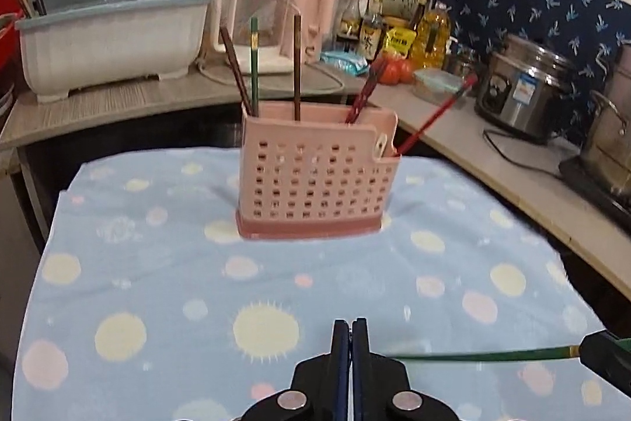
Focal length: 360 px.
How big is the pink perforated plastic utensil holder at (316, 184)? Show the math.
Actual span ≈ 15.9 cm
Opposite edges: (314, 237), (323, 104)
Apparent span = √((323 - 314)² + (237 - 104)²) = 133 px
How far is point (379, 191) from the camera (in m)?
0.435
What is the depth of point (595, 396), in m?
0.314
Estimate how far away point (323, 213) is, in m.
0.422
